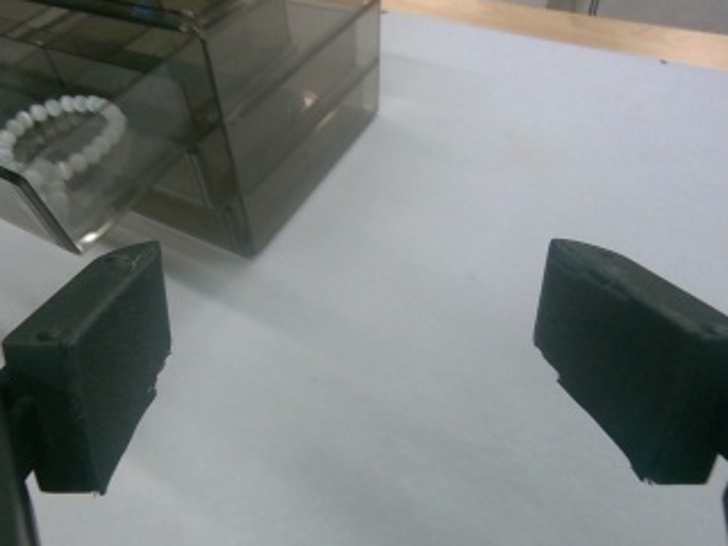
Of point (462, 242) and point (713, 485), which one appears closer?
point (713, 485)

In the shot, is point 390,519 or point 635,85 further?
point 635,85

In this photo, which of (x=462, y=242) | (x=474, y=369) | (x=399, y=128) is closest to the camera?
(x=474, y=369)

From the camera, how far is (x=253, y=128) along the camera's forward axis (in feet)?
0.62

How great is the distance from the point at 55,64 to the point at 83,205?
9.8 cm

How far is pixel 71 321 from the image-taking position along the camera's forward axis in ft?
0.21

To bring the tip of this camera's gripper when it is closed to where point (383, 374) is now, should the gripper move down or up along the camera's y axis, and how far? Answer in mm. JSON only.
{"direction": "down", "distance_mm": 32}

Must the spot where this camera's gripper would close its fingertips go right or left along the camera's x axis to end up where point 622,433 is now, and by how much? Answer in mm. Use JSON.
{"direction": "right", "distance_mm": 42}

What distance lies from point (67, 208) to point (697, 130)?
1.031ft

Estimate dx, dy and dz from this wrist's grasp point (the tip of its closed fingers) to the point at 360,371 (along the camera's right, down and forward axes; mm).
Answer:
(0, 32, 79)

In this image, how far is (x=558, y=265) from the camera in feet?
0.30

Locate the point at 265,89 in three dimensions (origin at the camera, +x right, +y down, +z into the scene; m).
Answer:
(-0.038, -0.071, 0.188)

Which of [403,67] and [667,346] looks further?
[403,67]

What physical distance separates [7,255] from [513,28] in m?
0.40

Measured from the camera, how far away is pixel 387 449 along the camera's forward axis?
173 mm

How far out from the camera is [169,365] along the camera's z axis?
7.57 inches

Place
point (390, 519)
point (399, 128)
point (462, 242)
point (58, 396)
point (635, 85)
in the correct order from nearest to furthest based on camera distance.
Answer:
point (58, 396), point (390, 519), point (462, 242), point (399, 128), point (635, 85)

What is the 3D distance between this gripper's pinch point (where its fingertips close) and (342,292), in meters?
0.10

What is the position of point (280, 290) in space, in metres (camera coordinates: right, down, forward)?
(-0.037, 0.008, 0.216)

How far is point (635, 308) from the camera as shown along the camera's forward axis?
3.05 inches

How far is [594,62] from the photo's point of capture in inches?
13.38

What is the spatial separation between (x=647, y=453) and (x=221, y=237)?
0.18m

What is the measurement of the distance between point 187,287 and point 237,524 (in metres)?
0.10

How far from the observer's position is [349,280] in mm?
220

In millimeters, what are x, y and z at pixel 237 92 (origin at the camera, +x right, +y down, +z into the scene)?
(-45, -64, 172)

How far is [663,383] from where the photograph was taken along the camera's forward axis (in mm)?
74
